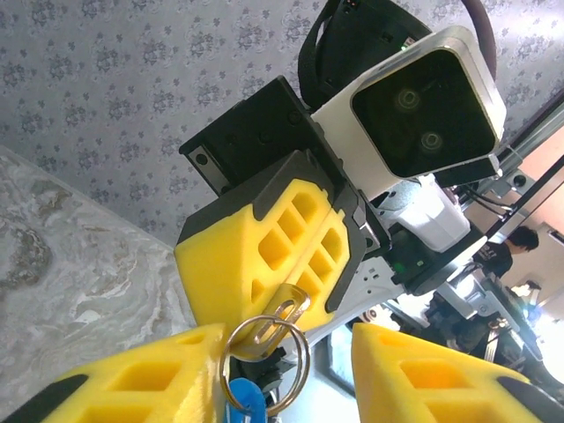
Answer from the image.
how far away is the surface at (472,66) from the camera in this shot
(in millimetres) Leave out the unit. 110
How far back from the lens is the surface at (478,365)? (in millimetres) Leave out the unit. 67
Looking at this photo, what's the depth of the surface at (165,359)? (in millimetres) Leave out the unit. 70
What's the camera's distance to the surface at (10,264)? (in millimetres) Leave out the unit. 472
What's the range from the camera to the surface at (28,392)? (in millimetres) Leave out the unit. 385
